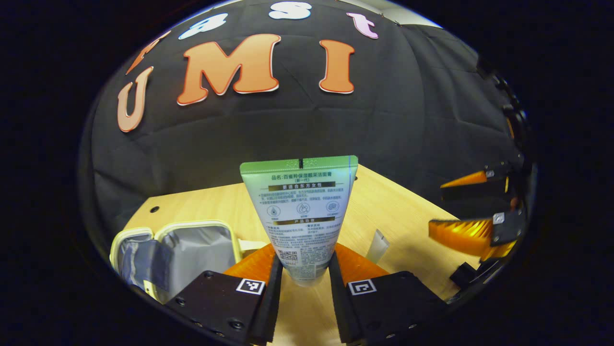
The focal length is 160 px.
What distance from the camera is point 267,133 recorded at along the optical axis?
561mm

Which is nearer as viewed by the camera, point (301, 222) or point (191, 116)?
point (301, 222)

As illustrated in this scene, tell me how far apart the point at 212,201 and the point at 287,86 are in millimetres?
572

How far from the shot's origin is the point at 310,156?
67.4cm

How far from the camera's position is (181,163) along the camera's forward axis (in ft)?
1.586

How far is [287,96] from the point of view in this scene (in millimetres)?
511

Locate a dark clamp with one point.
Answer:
(463, 275)

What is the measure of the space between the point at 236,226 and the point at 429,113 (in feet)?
3.691

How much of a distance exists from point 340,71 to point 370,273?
73.9 cm

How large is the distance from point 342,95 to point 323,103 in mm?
110

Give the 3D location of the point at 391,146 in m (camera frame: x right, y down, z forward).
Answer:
(0.485, -0.192, 0.769)

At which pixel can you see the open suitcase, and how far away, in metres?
(191, 249), 0.259 metres

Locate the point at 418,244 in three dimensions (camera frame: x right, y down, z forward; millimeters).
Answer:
(280, 194, 270)

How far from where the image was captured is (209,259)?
0.249 metres

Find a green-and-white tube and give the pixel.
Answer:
(300,211)

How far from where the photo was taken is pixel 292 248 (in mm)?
87

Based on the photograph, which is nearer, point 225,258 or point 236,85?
point 225,258

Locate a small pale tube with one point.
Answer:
(378,245)

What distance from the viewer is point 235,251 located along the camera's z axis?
225mm

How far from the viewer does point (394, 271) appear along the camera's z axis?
221 millimetres

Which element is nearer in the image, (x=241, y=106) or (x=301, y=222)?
(x=301, y=222)
